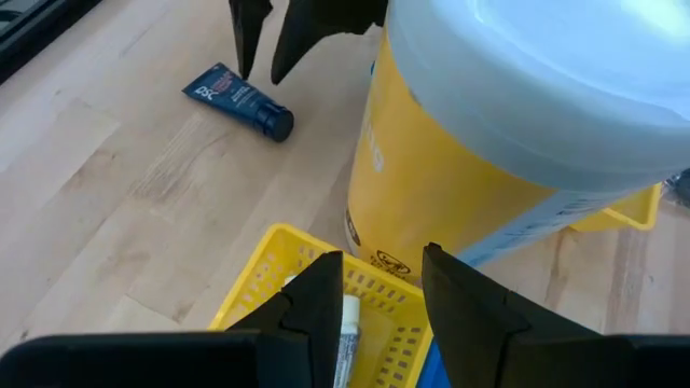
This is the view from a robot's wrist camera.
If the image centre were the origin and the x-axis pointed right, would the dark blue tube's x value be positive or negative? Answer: negative
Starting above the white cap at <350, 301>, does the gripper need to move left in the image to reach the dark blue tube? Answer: yes
